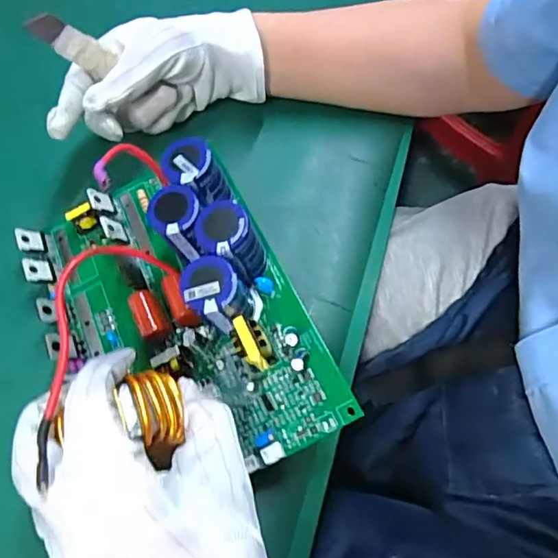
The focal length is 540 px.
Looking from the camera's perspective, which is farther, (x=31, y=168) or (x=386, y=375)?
(x=386, y=375)

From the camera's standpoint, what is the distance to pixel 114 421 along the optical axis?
22.4 centimetres

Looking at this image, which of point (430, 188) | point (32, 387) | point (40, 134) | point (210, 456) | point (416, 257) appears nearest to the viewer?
point (210, 456)

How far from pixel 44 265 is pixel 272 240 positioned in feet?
0.492

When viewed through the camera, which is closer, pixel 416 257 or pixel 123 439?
pixel 123 439

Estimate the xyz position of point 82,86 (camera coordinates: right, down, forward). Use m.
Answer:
(-0.131, -0.128, 0.336)

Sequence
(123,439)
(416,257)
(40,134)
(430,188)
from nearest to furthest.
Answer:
1. (123,439)
2. (40,134)
3. (416,257)
4. (430,188)

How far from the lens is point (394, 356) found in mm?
484

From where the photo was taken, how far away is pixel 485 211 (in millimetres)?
503

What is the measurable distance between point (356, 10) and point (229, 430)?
32.6cm

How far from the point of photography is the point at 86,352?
319mm

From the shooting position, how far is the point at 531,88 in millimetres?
385

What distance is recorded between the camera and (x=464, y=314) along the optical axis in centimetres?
46.1

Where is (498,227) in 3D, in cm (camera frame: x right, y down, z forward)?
(19.3, -4.8, 50.1)

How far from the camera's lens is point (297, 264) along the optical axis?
0.366 meters

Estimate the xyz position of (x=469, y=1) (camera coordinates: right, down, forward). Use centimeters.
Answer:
(14.6, -21.4, 41.0)

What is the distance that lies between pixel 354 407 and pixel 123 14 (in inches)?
16.71

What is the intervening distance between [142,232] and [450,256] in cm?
27.0

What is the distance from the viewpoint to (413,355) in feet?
1.573

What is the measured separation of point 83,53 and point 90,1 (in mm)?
206

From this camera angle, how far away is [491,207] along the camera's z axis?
19.92 inches

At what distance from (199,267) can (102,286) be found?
0.097m
